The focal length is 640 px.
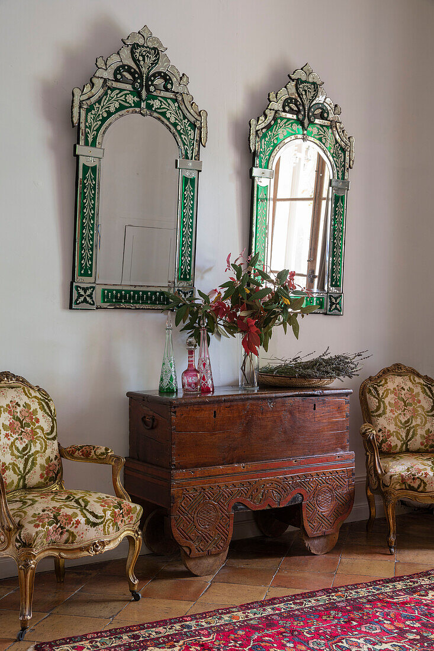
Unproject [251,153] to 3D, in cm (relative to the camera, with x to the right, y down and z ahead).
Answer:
(21, -104, 388)

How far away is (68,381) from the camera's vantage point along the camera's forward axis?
3371 millimetres

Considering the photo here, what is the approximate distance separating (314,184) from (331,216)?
0.78 feet

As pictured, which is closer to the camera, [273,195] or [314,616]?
[314,616]

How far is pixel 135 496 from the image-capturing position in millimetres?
3406

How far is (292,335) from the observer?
13.5ft

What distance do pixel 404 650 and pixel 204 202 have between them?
2501 mm

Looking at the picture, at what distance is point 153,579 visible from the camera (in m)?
3.17

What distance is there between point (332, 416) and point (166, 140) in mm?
1829

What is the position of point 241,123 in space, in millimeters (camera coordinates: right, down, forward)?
(151, -1225, 3889)

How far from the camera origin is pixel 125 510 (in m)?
2.81

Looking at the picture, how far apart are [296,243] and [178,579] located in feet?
6.90

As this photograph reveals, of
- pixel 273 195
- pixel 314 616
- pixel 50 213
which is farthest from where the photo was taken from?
pixel 273 195

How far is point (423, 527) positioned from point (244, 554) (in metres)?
1.29

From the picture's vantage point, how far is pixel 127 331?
3535 mm

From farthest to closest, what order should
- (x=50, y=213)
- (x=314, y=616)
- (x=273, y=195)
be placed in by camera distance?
(x=273, y=195) → (x=50, y=213) → (x=314, y=616)

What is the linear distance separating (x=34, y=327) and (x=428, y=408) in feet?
8.38

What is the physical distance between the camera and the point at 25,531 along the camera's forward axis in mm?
2523

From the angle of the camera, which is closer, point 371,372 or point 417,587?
point 417,587

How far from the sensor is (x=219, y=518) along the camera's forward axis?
321 cm

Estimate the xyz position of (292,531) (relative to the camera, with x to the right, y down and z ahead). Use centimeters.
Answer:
(47, 129, 401)

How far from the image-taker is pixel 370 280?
175 inches
